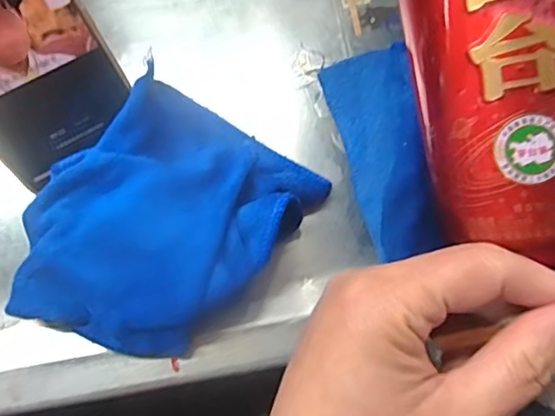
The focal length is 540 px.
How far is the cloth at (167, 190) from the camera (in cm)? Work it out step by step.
Opposite edges: (231, 123), (48, 327)
Physical size ≈ 14.6 cm
Size in the image = √((231 - 48)² + (327 - 123)²) = 274 px
Depth = focal length · physical size / size in the image = 540 · 14.6 / 274 = 28.8 cm
